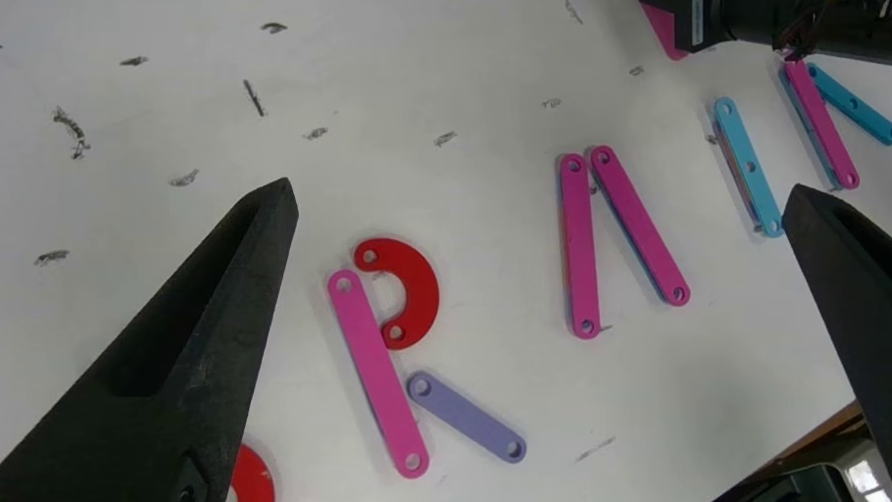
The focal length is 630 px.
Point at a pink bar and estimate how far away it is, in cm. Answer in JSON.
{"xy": [572, 169], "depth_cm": 45.5}
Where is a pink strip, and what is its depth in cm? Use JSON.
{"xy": [381, 382], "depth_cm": 37.6}
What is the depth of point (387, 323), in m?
0.39
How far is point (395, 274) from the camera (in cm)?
39.9
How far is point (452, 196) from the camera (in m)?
0.43
